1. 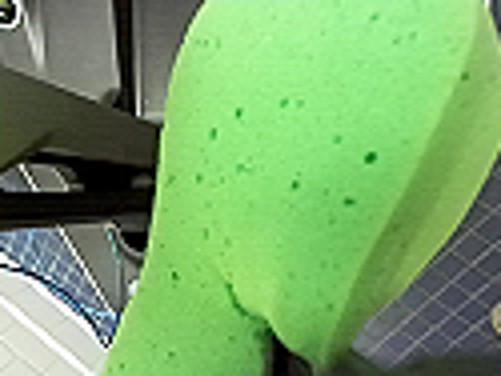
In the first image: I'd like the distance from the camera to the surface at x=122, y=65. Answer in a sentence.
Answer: I'd say 47.3 cm.
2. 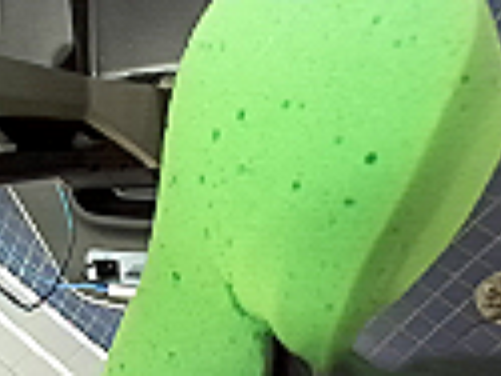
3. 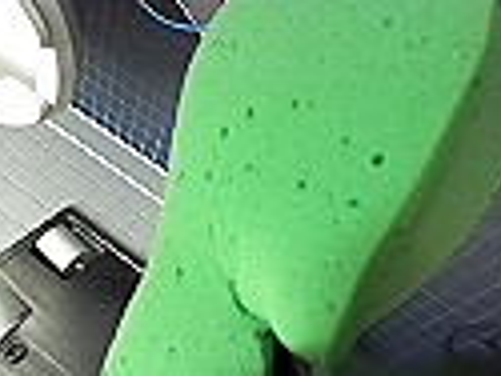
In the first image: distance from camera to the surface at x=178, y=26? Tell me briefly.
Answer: About 47.1 cm.
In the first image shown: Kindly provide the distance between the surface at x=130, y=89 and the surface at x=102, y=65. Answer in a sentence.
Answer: That's roughly 4.7 cm.
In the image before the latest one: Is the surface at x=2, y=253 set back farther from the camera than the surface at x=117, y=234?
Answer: yes
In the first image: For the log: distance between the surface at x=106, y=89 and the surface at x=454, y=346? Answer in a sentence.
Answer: My estimate is 82.2 cm.
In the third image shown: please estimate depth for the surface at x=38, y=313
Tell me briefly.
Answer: About 75.8 cm from the camera.
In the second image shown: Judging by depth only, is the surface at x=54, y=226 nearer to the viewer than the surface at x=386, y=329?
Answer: yes
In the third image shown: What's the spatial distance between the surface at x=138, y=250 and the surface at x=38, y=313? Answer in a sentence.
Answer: The distance is about 27.3 cm.
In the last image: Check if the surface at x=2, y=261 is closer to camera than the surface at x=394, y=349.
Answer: yes
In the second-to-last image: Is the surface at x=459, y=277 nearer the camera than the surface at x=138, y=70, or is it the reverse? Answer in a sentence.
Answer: Pretty sure it's the surface at x=138, y=70.
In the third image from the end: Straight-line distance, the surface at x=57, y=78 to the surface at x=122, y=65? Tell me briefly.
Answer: About 10.8 cm apart.
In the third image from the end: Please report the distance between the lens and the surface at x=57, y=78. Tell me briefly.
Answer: Maybe 49.8 cm.
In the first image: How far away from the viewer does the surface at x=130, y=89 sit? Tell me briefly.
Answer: Approximately 48.8 cm.
